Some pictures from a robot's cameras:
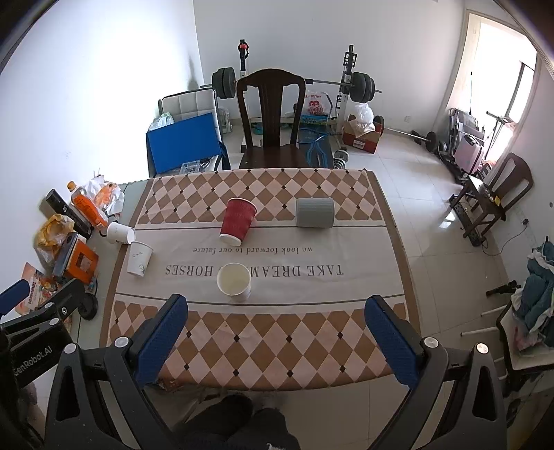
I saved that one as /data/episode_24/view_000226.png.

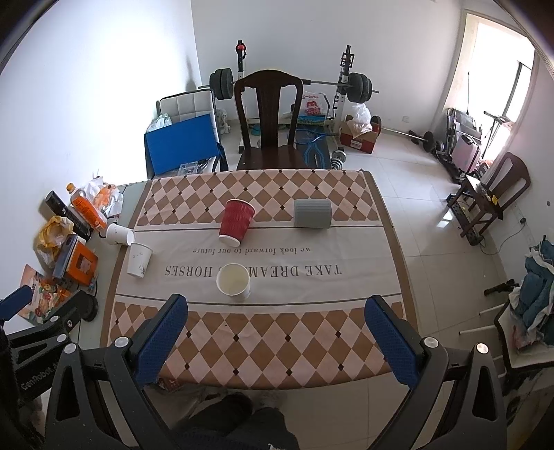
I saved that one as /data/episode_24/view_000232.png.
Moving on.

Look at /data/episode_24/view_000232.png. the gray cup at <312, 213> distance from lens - 556 mm
